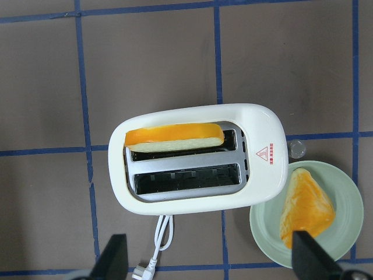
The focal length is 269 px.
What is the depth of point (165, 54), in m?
0.477
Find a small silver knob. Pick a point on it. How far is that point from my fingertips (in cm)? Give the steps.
Where the fingertips would meet: pixel (208, 239), depth ≈ 16.0 cm
Small silver knob: pixel (296, 149), depth ≈ 49.6 cm
Ahead = object depth - fingertip depth = 49.6 - 16.0 = 33.6 cm
Right of the fingertips ≈ 18.5 cm
Down from the fingertips ≈ -3.9 cm
Total distance = sqrt(ahead^2 + right^2 + down^2) = sqrt(33.6^2 + 18.5^2 + (-3.9)^2) = 38.6 cm
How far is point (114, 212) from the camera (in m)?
0.506
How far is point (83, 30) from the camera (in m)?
0.472
